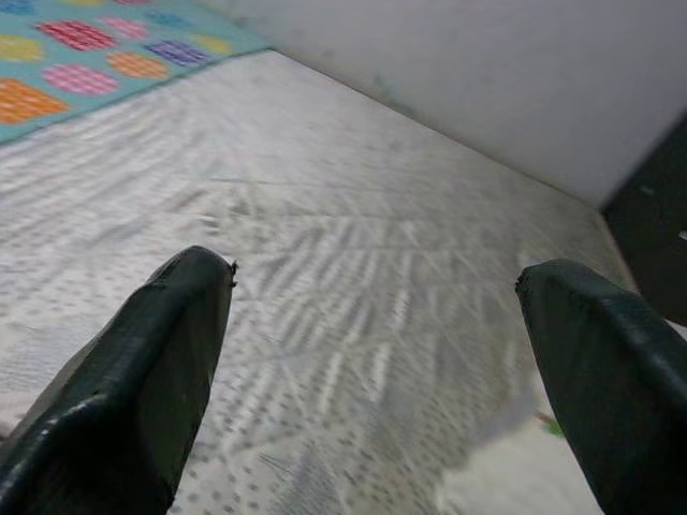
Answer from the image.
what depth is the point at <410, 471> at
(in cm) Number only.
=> 51.6
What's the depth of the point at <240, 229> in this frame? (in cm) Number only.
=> 73.0
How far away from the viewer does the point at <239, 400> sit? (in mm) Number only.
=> 503
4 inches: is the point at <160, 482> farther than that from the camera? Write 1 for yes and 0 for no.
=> 0
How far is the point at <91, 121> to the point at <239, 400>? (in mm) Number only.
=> 622
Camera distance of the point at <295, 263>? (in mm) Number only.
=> 715
